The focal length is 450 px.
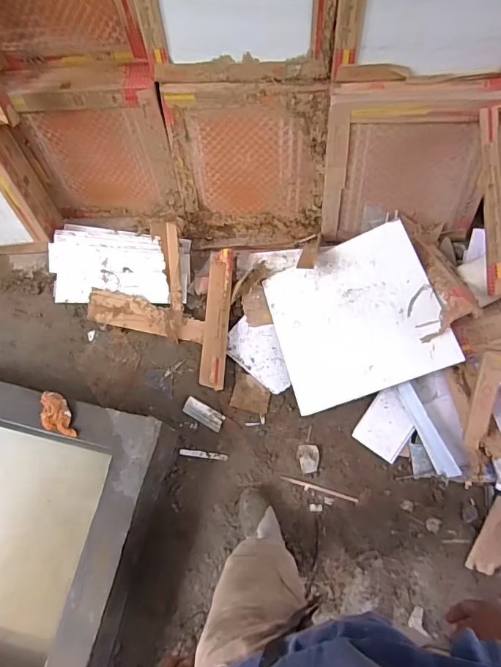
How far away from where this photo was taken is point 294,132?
58.96 inches

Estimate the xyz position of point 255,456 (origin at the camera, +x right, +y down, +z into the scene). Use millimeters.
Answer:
(18, 410, 1497)

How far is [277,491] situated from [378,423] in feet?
1.305

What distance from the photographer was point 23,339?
1.768 metres

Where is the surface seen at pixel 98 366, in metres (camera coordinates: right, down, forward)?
(-0.564, 0.124, 1.670)

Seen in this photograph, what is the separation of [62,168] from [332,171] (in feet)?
3.323

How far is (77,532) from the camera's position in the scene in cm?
135.9

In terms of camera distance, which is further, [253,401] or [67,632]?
[253,401]

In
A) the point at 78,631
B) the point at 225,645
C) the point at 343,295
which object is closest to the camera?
the point at 225,645

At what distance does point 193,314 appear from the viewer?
67.28 inches

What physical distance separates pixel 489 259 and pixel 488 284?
7.6 cm

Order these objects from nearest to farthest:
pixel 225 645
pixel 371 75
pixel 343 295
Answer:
pixel 225 645
pixel 371 75
pixel 343 295

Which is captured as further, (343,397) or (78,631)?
(343,397)

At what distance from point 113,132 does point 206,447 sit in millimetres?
1134

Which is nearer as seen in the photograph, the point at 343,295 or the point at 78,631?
the point at 78,631

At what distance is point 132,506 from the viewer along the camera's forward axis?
127.5 centimetres

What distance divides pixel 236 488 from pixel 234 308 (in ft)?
2.050

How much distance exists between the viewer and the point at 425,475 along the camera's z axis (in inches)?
56.59

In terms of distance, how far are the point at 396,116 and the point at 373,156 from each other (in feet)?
0.423

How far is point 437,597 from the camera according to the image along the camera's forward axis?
1339mm

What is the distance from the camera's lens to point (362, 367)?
4.659 ft

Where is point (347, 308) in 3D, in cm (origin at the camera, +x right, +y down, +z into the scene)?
(32.5, -8.2, 150.6)

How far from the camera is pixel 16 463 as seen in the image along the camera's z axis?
1.401 metres
